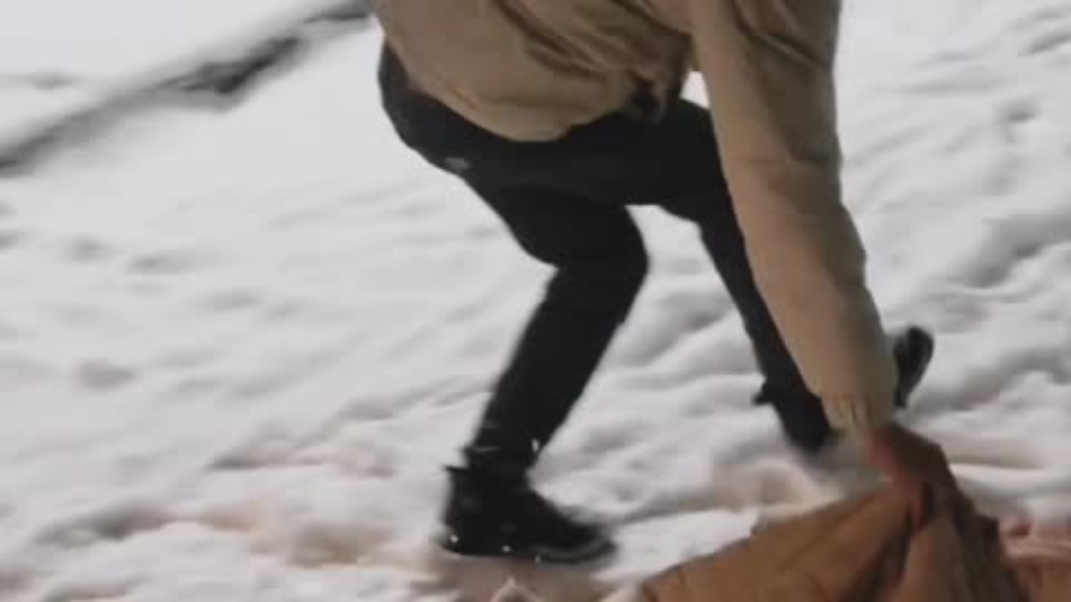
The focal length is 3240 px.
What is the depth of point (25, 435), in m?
6.062
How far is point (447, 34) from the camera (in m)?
5.118
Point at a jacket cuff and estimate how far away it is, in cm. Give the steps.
Pixel: (857, 413)
Opposite edges: (824, 409), (893, 413)
Size in pixels = √((893 - 824)² + (413 - 409)²) = 69 px
Physical size ≈ 10.2 cm
Depth = focal length · physical size / size in pixels = 3240 · 10.2 / 69 = 479.0 cm
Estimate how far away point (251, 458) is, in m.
5.931
